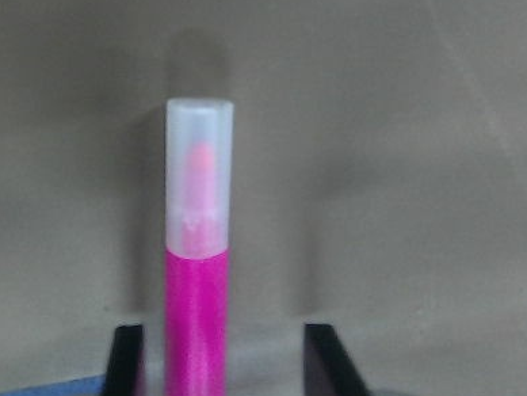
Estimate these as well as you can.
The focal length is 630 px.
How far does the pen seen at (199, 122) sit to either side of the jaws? Left: 6 millimetres.
